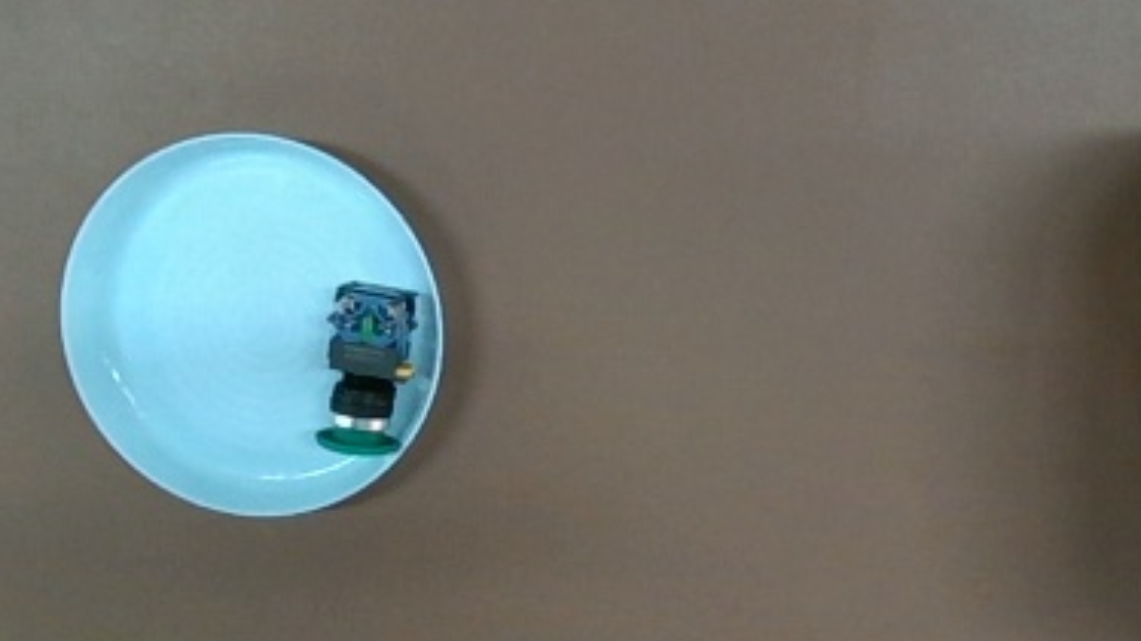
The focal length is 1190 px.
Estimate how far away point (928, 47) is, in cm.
54.0
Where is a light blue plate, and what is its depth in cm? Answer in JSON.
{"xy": [215, 248], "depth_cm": 57.3}
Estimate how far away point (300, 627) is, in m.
0.606
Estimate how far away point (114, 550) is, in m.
0.604
